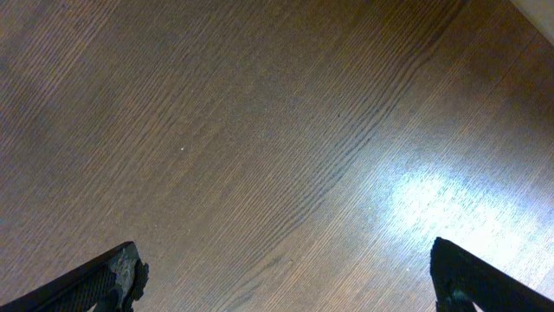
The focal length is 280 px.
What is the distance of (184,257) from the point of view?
0.938ft

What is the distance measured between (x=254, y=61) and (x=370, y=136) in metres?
0.142

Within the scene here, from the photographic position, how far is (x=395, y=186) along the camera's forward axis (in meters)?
0.306

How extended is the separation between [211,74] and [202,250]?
0.177m

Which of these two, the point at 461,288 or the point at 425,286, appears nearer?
the point at 461,288

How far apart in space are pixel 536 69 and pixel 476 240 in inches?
8.05

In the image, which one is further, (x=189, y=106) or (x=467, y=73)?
(x=467, y=73)

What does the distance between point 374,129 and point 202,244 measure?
21.5cm

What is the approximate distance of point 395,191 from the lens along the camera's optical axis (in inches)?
12.06

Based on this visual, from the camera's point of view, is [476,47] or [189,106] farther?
[476,47]

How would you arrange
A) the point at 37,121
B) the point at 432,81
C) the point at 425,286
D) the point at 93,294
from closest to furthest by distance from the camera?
the point at 93,294
the point at 37,121
the point at 432,81
the point at 425,286

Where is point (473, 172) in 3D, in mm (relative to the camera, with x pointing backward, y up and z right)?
(-315, -20, 225)

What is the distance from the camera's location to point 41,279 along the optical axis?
0.890ft

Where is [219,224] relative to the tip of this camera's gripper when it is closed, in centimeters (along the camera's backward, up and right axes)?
(-19.2, -3.6, -5.6)

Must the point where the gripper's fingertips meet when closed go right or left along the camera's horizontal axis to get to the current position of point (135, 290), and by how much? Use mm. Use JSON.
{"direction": "left", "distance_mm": 43}

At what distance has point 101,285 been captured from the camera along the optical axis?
0.071m

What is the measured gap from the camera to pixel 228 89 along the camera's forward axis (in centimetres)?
27.7

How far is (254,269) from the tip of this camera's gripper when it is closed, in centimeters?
21.9

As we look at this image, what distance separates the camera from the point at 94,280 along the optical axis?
69mm

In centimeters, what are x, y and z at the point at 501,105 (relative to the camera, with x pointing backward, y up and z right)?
(-31.3, 5.6, 25.5)

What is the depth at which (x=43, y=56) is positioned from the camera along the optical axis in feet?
0.839

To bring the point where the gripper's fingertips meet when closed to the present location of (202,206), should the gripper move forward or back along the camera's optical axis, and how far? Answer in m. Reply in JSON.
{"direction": "forward", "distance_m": 0.189}

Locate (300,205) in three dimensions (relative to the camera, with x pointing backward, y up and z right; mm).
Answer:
(-295, -53, 28)

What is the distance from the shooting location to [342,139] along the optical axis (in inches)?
11.60

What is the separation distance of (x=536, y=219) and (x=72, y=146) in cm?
51.4

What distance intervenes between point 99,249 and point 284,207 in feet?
0.619

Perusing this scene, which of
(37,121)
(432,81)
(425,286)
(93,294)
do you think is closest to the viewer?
(93,294)
